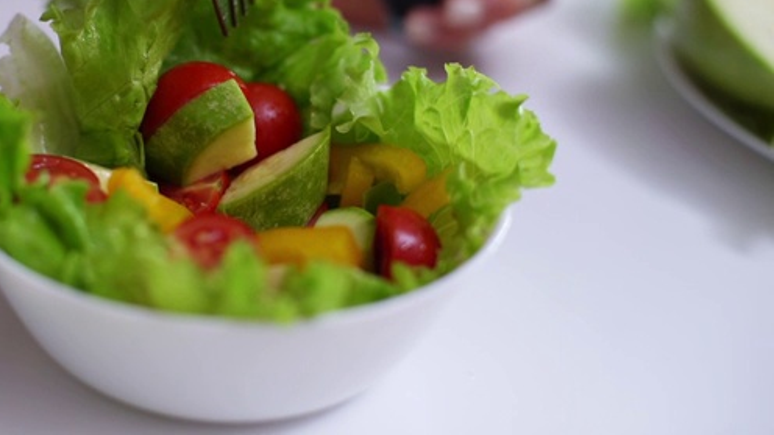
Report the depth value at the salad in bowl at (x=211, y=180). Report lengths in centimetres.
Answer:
58.0 cm
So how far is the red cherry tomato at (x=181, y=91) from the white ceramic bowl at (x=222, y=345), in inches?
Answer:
4.8 in
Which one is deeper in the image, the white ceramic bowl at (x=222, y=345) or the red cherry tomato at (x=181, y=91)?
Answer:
the red cherry tomato
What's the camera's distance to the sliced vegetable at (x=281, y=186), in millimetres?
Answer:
557 mm
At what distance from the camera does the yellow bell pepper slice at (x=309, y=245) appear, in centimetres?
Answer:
51.8 cm
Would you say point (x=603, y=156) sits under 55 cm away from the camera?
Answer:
nope
